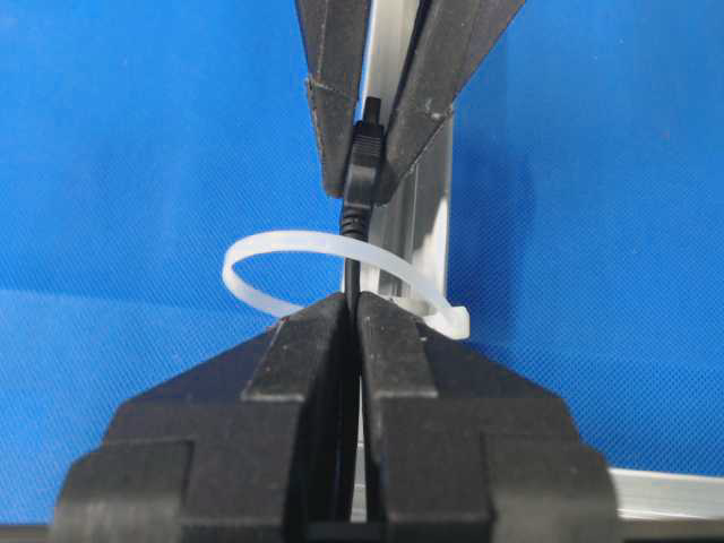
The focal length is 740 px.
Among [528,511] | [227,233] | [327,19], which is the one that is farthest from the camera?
[227,233]

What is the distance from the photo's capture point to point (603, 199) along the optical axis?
0.818 feet

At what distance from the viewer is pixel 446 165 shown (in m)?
0.223

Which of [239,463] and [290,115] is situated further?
[290,115]

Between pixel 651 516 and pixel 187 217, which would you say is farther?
pixel 187 217

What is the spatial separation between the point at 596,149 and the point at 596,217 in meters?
0.028

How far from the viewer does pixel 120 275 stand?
0.236 m

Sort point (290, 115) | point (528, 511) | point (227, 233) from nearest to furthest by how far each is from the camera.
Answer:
point (528, 511), point (227, 233), point (290, 115)

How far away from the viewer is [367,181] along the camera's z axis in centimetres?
16.0

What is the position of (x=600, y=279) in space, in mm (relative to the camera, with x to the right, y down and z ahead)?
(78, -1, 236)

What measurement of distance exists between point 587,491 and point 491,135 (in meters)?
0.210

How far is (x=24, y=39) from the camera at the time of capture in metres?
0.282

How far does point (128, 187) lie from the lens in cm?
25.1

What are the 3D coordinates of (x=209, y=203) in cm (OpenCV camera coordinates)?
(-5.0, -2.7, 24.8)

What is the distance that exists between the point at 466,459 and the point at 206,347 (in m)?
0.162

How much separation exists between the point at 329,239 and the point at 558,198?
0.406 ft

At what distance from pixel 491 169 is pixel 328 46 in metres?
0.120

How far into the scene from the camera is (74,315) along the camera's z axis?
22.9 centimetres

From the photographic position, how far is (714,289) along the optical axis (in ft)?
0.767

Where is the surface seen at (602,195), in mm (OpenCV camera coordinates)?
(83, -30, 250)

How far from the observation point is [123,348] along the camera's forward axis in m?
0.224

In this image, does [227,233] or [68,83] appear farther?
[68,83]
